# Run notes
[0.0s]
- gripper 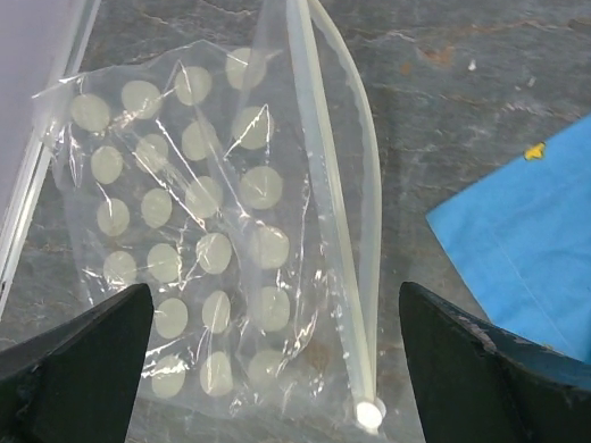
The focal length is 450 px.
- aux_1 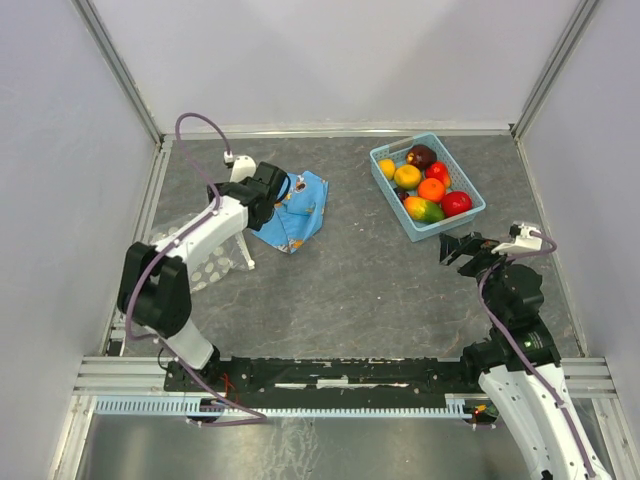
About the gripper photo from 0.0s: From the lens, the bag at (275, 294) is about 296 mm away.
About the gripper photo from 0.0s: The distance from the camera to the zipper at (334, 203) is 205 mm.
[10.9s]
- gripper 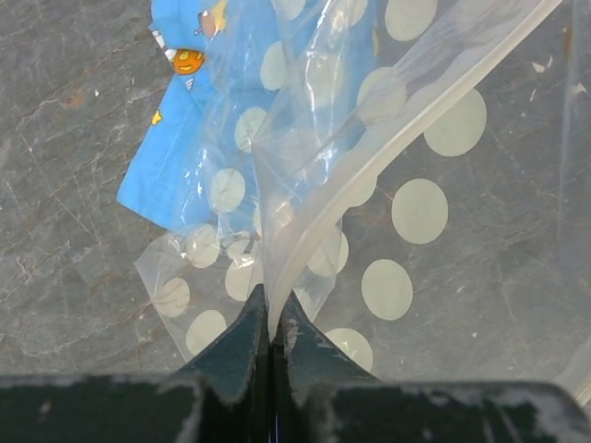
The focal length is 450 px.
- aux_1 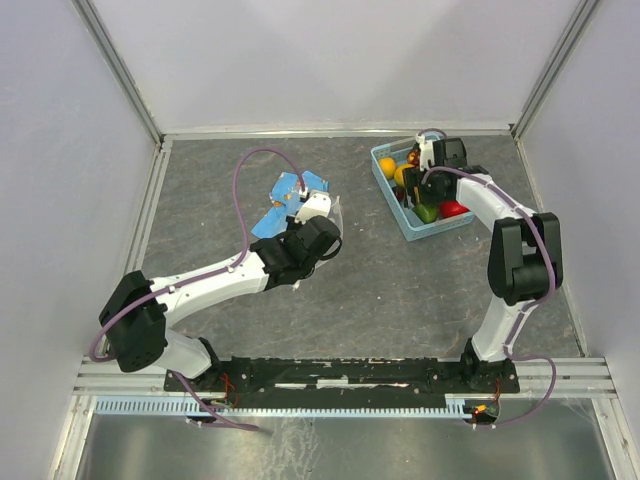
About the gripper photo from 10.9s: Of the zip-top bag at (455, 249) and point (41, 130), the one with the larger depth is point (41, 130).
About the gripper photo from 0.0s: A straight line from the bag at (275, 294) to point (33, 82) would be 308 mm long.
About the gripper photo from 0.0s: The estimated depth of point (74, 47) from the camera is 353 mm.
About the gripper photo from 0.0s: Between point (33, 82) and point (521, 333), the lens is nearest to point (521, 333).
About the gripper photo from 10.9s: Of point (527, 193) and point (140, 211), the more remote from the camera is point (140, 211).
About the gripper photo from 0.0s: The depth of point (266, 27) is 301 mm.
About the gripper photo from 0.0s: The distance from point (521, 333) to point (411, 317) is 150 mm.
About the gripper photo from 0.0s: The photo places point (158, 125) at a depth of 326 mm.
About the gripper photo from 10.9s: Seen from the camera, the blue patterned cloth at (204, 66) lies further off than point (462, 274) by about 53 mm.
